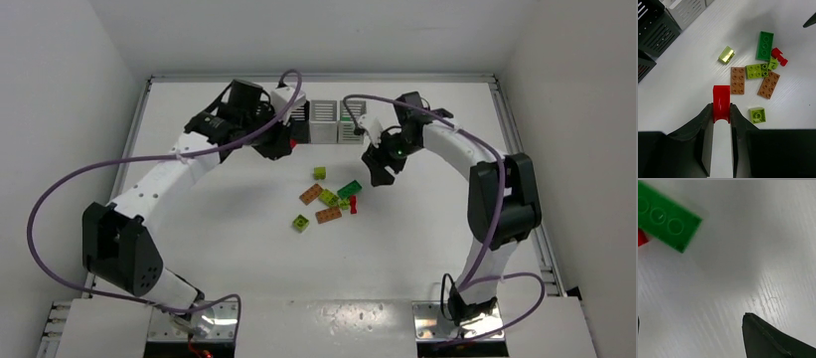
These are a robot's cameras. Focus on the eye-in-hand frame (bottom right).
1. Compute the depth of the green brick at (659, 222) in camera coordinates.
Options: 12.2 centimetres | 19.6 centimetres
19.6 centimetres
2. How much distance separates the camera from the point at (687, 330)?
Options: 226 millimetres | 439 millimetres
226 millimetres
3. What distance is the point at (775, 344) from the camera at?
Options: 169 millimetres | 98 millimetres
98 millimetres
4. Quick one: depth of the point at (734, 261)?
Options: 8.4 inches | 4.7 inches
8.4 inches
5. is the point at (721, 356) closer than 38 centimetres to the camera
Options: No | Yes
Yes
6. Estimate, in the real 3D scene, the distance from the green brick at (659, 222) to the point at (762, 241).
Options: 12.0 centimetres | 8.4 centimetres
8.4 centimetres
